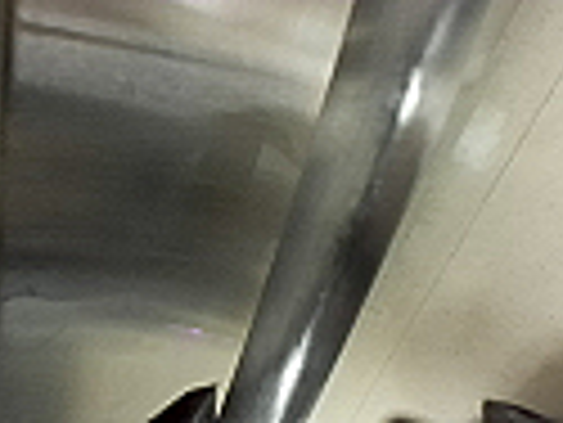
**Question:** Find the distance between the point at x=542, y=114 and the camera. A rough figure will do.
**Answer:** 72 centimetres or so.

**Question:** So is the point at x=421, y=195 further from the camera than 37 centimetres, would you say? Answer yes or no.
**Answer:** Yes.

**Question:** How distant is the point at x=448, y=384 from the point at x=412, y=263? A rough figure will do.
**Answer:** About 28 centimetres.

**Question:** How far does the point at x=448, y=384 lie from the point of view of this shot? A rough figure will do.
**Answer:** Its depth is about 86 centimetres.

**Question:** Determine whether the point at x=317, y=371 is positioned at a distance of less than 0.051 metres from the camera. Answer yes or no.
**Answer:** No.

